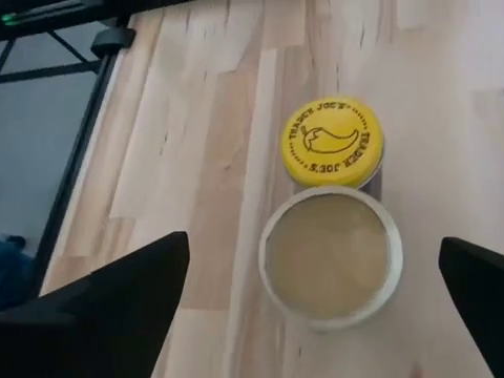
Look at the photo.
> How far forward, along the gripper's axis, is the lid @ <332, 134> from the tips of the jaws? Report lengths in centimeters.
6.0
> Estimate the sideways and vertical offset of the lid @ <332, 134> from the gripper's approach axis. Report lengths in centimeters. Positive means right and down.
[+1.2, -2.6]
